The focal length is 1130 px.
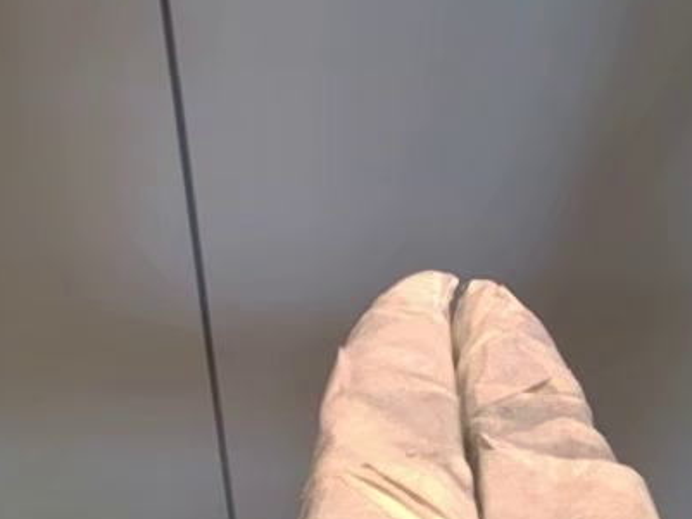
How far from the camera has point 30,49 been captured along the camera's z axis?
575 mm

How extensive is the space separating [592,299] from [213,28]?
295mm

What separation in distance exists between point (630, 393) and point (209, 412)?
0.29 meters

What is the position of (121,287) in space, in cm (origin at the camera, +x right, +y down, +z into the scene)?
(-13.6, 1.7, 68.1)

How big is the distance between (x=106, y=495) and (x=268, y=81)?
36.2 centimetres

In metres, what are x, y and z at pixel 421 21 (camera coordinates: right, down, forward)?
(0.038, -0.119, 0.582)

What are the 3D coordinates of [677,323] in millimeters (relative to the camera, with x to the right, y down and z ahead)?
(214, 42, 730)

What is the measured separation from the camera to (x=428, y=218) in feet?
2.18

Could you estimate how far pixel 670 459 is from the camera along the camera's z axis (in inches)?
32.20

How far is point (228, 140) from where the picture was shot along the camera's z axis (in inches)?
24.36

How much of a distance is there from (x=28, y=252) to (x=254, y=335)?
148 mm

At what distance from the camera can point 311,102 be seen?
60.8 cm

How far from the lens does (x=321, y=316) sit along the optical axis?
27.79 inches

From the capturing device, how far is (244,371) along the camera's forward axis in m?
0.73

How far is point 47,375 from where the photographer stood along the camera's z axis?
0.72 meters

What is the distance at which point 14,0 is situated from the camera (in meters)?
0.56
